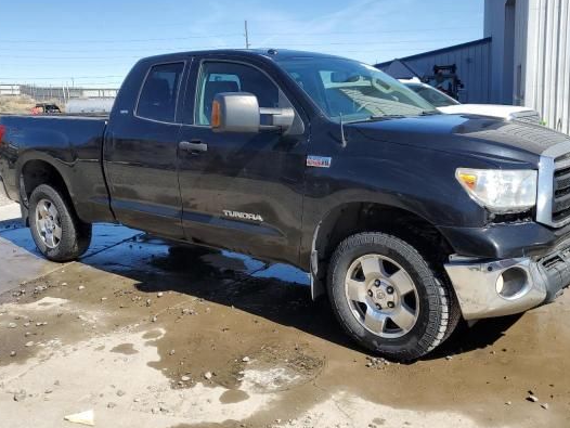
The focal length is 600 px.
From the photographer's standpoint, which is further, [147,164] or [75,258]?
[75,258]

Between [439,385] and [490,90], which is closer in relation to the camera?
[439,385]

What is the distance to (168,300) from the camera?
5.12m

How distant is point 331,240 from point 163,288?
2069 mm

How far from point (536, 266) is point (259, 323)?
6.87 ft

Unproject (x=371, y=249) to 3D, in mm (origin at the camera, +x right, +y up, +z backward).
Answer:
(535, -222, -3693)

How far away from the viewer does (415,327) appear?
3.61 m

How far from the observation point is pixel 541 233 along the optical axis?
333 centimetres

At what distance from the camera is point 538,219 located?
3.34m

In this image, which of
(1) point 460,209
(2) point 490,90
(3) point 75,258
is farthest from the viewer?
(2) point 490,90

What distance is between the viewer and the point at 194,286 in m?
5.49

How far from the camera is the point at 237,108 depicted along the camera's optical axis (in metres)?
3.85

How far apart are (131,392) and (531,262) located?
7.99ft

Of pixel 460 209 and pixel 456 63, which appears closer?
pixel 460 209

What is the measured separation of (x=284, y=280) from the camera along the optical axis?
5598 millimetres

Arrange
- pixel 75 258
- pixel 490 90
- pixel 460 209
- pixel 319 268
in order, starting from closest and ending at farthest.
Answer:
pixel 460 209 → pixel 319 268 → pixel 75 258 → pixel 490 90

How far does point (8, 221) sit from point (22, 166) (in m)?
3.01

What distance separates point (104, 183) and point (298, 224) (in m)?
2.27

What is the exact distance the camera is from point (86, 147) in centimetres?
556

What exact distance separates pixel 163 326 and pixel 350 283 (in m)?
1.57

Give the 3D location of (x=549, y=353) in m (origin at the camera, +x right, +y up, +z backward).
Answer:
(1.71, -0.90, -3.82)

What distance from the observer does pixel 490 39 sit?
20099 millimetres

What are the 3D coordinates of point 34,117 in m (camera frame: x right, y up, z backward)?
(-2.61, 1.00, -6.24)
